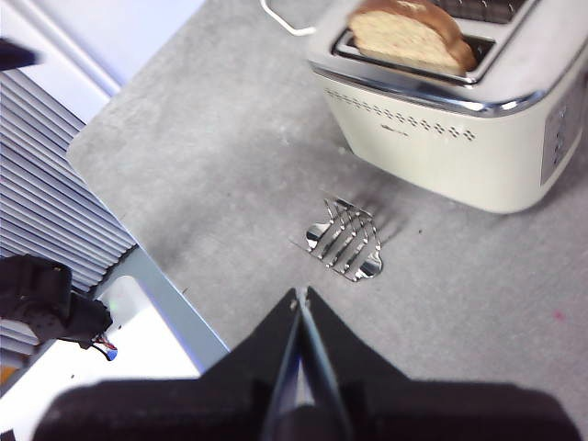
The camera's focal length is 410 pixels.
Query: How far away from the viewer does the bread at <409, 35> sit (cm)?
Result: 33.3
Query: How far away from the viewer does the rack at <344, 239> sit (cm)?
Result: 51.4
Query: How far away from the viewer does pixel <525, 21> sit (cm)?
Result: 32.7
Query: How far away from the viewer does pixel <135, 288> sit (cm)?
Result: 62.4
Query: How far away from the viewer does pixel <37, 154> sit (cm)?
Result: 132.1
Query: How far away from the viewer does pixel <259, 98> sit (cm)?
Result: 71.2
